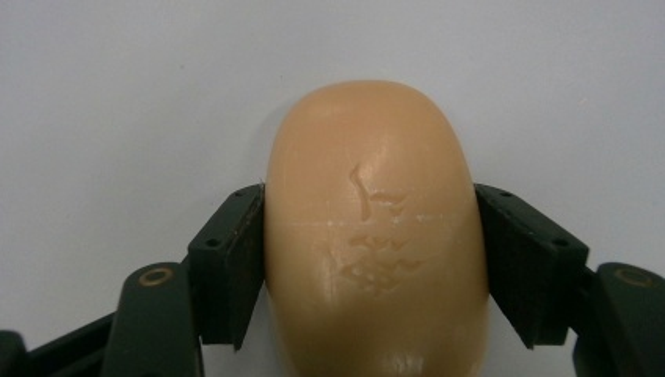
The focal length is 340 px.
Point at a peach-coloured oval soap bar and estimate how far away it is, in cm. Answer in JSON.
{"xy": [377, 275], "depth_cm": 7.1}
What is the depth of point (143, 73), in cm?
12.2
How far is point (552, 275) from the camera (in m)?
0.065
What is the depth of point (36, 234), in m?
0.109
